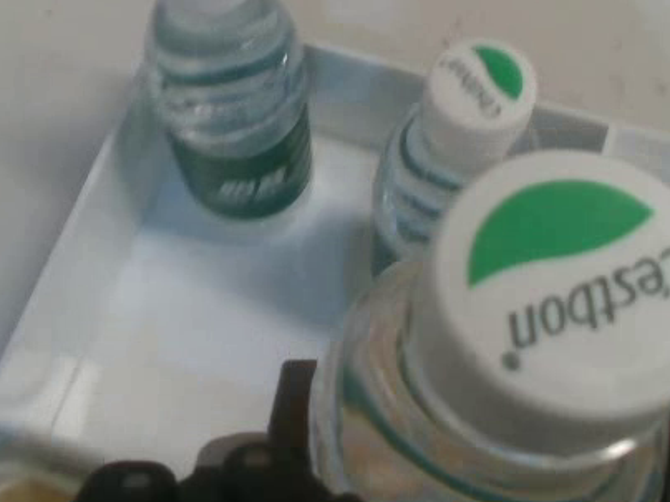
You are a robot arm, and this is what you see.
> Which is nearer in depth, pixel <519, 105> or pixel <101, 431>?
pixel <519, 105>
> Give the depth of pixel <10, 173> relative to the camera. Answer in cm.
about 48.8 cm
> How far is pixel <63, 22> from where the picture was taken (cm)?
about 52.1 cm
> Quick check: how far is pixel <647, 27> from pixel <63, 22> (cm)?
about 29.9 cm
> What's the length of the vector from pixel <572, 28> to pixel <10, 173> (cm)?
about 29.1 cm
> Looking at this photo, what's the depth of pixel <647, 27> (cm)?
about 51.6 cm
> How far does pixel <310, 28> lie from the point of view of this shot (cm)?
about 51.8 cm
